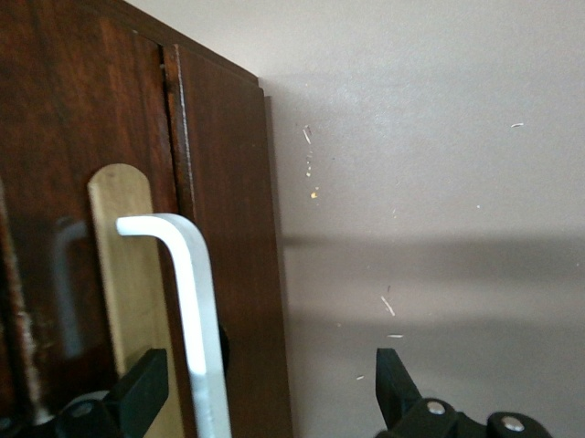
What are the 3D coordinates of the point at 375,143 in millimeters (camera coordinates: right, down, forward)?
(57, -56, 251)

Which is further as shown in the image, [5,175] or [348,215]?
[348,215]

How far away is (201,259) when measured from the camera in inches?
5.16

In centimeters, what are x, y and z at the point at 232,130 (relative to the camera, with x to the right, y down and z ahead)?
(-3.9, -5.7, 21.8)

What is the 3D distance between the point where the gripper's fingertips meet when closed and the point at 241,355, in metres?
0.060

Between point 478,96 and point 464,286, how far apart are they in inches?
5.02

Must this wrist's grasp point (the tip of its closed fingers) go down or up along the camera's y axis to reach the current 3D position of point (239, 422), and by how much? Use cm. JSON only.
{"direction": "down", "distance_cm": 5.7}

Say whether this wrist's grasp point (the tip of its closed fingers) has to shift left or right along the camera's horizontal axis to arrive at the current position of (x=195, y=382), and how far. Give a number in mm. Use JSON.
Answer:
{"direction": "left", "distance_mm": 27}

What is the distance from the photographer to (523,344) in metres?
0.238

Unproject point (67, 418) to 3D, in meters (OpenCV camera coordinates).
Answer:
(-0.066, 0.056, 0.101)

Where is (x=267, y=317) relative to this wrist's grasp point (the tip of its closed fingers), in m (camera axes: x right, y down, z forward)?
(-0.010, 0.006, 0.092)

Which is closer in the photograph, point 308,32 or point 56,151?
point 56,151

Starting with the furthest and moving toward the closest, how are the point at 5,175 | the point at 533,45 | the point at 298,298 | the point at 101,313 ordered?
the point at 298,298
the point at 533,45
the point at 101,313
the point at 5,175

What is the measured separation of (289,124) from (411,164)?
9.6 centimetres

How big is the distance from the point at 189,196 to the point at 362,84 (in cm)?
14.9

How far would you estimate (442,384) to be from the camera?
10.24 inches

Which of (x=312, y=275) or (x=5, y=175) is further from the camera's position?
(x=312, y=275)

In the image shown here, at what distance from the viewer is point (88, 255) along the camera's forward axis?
124mm

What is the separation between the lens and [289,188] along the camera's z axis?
0.278 metres

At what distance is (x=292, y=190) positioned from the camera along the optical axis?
27.7 cm

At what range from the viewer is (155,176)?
0.159 metres

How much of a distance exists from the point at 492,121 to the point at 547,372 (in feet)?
0.562

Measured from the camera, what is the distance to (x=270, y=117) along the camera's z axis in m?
0.275

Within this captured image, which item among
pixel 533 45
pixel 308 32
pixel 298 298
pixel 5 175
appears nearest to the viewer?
pixel 5 175

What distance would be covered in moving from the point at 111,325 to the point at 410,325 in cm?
20.6

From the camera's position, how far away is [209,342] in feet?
0.432

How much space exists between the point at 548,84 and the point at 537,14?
0.041 m
